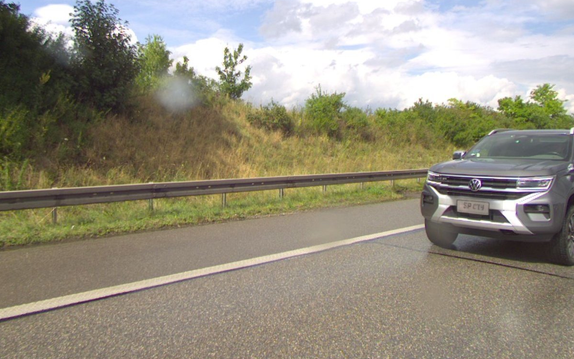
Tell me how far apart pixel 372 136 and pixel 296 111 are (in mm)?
5978

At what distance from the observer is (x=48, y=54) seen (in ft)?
45.4

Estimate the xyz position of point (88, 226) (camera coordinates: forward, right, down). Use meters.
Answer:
(7.87, -3.40, 0.77)

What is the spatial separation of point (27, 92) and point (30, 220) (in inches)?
257

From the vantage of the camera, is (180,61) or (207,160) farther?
(180,61)

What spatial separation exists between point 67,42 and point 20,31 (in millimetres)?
2698

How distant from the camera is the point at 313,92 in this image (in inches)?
1092

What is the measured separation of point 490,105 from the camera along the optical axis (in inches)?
1868

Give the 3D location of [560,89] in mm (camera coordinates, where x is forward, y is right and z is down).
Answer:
(60156, 32106, -10375)

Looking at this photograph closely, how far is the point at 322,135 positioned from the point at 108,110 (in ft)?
45.8

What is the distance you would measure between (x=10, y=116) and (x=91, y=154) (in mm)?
2248

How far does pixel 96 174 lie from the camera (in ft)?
39.4

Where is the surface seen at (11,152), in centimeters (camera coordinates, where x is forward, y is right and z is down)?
(1091, -670, -61)

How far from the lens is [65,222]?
8159mm

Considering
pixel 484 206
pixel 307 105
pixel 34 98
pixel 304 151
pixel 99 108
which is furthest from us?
pixel 307 105

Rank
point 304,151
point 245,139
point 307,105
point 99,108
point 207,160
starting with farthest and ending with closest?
point 307,105 > point 304,151 > point 245,139 > point 207,160 > point 99,108

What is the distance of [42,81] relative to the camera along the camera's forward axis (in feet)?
43.7

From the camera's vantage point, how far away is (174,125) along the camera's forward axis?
16872 millimetres

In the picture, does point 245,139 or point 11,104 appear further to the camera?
point 245,139

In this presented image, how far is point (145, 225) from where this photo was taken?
8.59 metres

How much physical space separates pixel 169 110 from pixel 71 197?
1060 cm

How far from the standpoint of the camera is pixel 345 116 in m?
29.0
